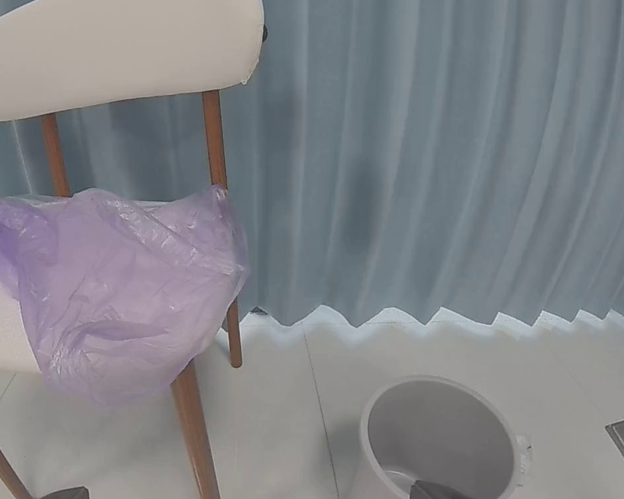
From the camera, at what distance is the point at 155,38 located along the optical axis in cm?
40.7

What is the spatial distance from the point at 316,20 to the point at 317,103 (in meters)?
0.156

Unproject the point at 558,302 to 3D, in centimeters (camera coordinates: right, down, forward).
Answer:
(83.0, 13.8, 104.5)

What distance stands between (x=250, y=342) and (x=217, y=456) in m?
0.353

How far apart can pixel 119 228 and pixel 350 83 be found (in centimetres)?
61.5

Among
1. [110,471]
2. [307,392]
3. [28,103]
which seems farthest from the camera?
[307,392]

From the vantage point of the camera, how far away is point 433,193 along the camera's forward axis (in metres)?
0.852

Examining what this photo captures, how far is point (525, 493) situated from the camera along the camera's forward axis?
21.77 inches

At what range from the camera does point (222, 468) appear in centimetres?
53.8

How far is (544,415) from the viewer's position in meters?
0.749

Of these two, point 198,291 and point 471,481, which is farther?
point 471,481

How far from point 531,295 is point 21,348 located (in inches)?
47.78

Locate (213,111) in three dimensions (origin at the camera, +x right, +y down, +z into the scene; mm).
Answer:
(-144, -219, 514)

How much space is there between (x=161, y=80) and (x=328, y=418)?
70.1 centimetres

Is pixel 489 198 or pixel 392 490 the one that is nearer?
pixel 392 490

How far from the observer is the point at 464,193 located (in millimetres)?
819

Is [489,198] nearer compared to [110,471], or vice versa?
[110,471]

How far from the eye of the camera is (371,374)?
827 mm

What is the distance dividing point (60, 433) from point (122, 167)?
1.913ft

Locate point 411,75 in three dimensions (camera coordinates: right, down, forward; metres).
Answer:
(0.199, -0.342, 0.658)

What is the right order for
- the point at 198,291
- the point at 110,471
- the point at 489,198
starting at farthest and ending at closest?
the point at 489,198, the point at 110,471, the point at 198,291

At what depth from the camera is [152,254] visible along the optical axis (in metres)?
0.278

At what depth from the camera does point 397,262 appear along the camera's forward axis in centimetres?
92.4
